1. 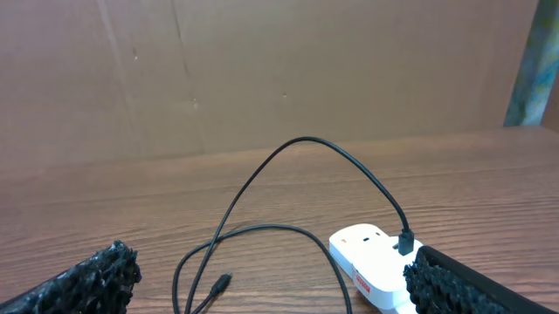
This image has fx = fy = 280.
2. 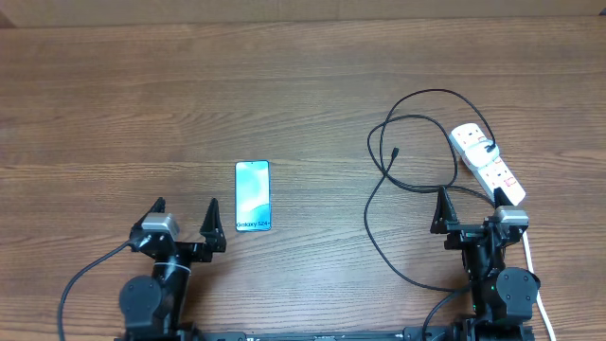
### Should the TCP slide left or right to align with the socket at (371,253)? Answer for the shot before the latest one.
Right.

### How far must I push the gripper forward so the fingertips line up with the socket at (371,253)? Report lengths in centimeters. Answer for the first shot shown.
About 13 cm.

